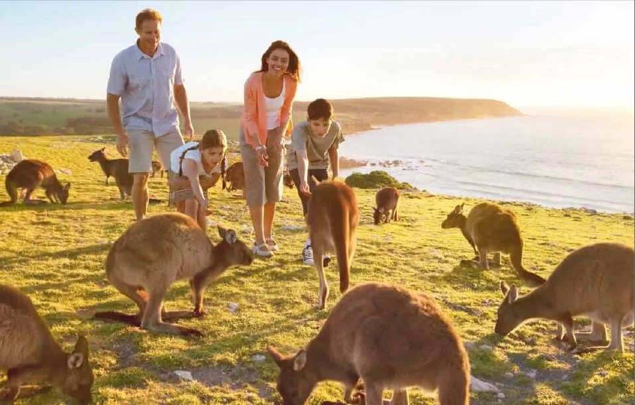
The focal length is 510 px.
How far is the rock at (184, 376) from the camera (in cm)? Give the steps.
Endpoints: (173, 372), (192, 376)
True span ≈ 15.9 cm
Span in pixels = √((192 - 173)² + (376 - 372)²) = 19 px
Distance = focal length × true span / span in pixels = 510 × 15.9 / 19 = 426.8 cm
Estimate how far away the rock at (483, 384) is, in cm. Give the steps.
Endpoints: (470, 379), (500, 391)
True span ≈ 28.2 cm
Span in pixels = √((500 - 470)² + (391 - 379)²) = 32 px
Distance = focal length × true span / span in pixels = 510 × 28.2 / 32 = 449.4 cm
